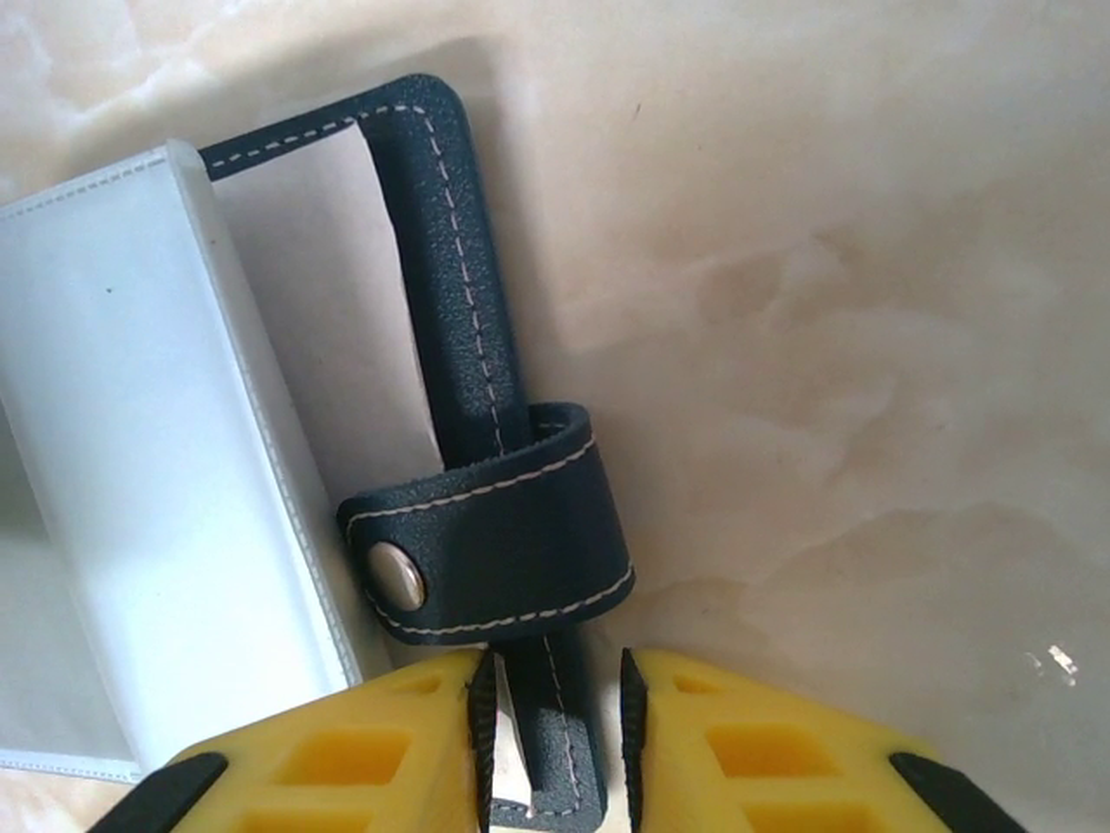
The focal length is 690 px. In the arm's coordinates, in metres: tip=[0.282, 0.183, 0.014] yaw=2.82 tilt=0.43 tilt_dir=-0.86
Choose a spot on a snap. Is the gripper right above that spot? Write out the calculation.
Snap: pixel (396, 575)
Going straight down, the gripper lands at: (559, 681)
Offset right in the image: about -0.015 m
Offset up in the image: about 0.020 m
Image right, in the arm's axes = (cos(yaw), sin(yaw)) = (cos(2.82), sin(2.82)) = (-0.949, 0.316)
Image up, in the arm's axes = (-sin(yaw), cos(yaw)) = (-0.316, -0.949)
Move = offset right * image right + offset up * image up = -0.015 * (-0.949, 0.316) + 0.020 * (-0.316, -0.949) = (0.008, -0.024) m
New position = tip + move = (0.282, 0.183) + (0.008, -0.024) = (0.290, 0.159) m
Length of the move = sqrt(0.008^2 + (-0.024)^2) = 0.025 m
Lined up (within 0.02 m)? 0.025 >= 0.02, so no
